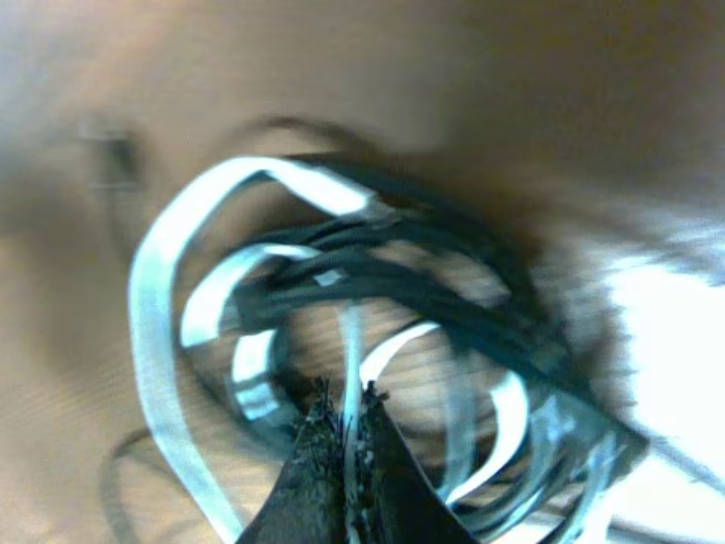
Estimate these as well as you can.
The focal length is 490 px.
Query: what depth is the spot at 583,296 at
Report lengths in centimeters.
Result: Somewhere near 11.1 cm.
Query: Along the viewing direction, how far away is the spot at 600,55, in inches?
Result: The spot at 600,55 sits about 3.6 in away.
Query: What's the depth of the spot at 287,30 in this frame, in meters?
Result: Depth: 0.120 m.
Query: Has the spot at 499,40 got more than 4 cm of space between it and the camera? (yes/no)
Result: yes
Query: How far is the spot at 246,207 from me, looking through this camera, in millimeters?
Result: About 149 mm from the camera.
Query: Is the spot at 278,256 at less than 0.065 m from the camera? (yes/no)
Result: no
